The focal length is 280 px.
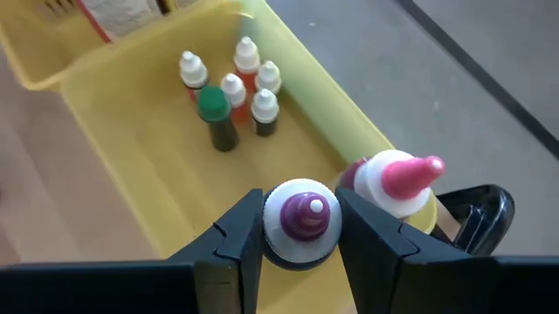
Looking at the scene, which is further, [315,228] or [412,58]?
[412,58]

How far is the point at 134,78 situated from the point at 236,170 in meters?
0.09

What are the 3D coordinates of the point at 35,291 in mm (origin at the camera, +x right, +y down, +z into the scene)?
(-30, 17, 34)

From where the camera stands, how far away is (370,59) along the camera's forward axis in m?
1.27

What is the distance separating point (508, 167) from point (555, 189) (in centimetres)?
19.4

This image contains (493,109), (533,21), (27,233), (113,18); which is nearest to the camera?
(113,18)

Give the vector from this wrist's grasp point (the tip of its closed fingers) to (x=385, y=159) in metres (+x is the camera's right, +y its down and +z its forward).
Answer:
(0.034, -0.017, 0.006)

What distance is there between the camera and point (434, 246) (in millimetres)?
64

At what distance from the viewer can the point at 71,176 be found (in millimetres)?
200

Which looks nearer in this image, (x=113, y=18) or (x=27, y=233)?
(x=113, y=18)

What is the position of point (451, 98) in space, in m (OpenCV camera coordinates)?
(0.765, -0.247, 1.235)

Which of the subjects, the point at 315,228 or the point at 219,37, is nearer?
the point at 315,228

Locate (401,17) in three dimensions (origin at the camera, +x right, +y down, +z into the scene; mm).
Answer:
(604, -669, 1366)

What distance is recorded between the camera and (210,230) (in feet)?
0.23

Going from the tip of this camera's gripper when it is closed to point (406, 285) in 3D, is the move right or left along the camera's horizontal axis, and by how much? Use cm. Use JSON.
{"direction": "right", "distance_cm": 1.7}

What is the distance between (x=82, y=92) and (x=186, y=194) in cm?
8.9

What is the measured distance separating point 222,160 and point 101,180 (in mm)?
86

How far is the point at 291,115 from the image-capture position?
218 mm

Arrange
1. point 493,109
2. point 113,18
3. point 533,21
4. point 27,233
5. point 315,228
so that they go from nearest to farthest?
point 315,228
point 113,18
point 27,233
point 493,109
point 533,21

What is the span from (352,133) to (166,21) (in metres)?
0.13

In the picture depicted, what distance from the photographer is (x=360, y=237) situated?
0.08 m

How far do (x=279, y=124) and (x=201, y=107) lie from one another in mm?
76

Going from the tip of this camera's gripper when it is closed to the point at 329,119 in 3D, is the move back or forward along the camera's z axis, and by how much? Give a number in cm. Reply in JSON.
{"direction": "forward", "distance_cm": 6.5}

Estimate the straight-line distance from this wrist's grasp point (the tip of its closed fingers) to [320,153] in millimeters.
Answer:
107

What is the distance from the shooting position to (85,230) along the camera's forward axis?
0.19m

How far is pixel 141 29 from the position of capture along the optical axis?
0.17 metres

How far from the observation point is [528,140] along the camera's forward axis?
3.913ft
